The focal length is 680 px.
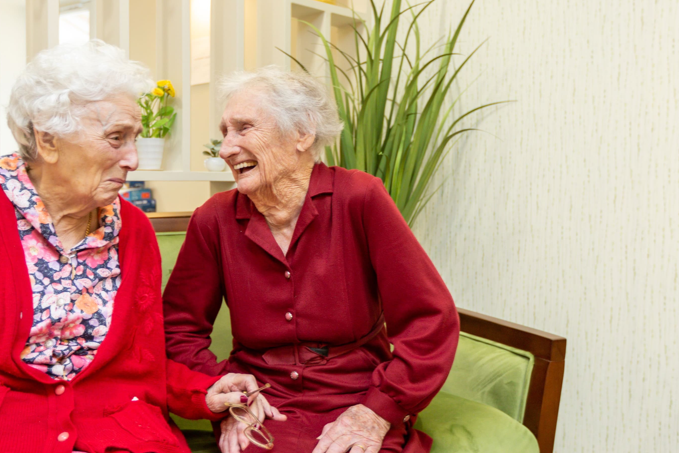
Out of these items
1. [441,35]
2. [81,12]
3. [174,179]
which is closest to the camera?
[174,179]

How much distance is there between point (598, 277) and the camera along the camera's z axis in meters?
2.18

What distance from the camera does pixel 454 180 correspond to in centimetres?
256

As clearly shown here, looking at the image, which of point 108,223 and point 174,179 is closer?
point 108,223

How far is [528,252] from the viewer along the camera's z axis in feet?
7.71

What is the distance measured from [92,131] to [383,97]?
1.24 meters

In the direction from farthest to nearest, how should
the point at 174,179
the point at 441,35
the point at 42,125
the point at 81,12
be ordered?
1. the point at 81,12
2. the point at 441,35
3. the point at 174,179
4. the point at 42,125

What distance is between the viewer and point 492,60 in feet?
7.95

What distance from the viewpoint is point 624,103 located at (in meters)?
2.09

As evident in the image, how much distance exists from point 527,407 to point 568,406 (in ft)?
2.04

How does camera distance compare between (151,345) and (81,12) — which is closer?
(151,345)

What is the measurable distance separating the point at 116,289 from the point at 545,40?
1.61 metres

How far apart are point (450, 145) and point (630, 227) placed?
70cm

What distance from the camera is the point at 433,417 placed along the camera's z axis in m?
1.67

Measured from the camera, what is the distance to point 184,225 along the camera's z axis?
77.9 inches

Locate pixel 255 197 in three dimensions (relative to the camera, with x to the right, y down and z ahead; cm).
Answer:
(-19, -7, 154)

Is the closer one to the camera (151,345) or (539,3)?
(151,345)

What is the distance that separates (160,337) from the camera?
1460 mm

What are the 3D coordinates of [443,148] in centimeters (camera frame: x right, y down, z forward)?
(36, -27, 239)

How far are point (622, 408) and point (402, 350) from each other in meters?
1.05

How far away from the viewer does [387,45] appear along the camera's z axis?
2.33 meters

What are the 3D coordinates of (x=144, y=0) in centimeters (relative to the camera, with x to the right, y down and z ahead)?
(-117, -136, 401)

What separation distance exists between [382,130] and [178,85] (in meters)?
0.72
